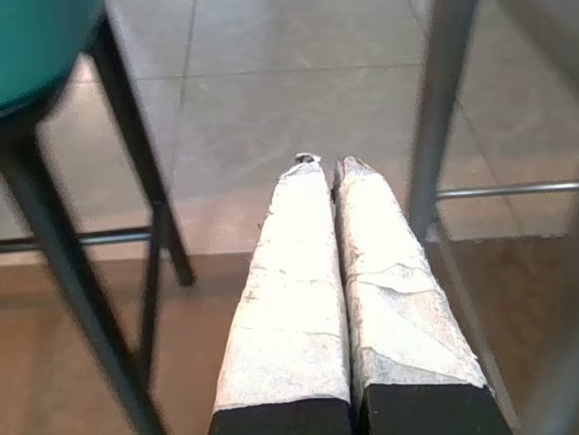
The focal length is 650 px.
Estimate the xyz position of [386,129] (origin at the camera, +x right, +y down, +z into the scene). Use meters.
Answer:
(0.204, -0.186, 1.344)

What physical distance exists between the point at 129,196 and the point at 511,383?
732 millimetres

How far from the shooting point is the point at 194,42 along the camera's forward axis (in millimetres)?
1663

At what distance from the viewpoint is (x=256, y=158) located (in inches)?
50.22

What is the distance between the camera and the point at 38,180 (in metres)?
0.460

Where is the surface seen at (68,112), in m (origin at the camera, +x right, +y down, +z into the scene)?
(-0.494, -0.236, 1.415)

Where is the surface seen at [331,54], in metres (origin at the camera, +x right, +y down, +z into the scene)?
(0.104, -0.408, 1.591)

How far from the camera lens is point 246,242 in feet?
3.614

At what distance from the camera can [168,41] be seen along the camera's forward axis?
166.7cm

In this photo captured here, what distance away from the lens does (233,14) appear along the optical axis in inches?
70.09

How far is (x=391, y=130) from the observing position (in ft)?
4.408

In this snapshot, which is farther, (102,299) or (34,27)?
(102,299)

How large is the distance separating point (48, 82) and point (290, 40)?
1299mm

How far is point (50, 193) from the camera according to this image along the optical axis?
47.3cm

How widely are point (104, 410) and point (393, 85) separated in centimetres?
96.8

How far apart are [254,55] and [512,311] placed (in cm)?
92.6

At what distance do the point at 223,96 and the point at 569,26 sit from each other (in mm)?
1108

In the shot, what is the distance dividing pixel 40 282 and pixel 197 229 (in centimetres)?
27.6

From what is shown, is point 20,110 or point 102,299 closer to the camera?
point 20,110

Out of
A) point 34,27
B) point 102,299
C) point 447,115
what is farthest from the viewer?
point 447,115

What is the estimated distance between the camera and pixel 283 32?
1689 millimetres

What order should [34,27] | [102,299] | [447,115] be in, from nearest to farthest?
[34,27], [102,299], [447,115]
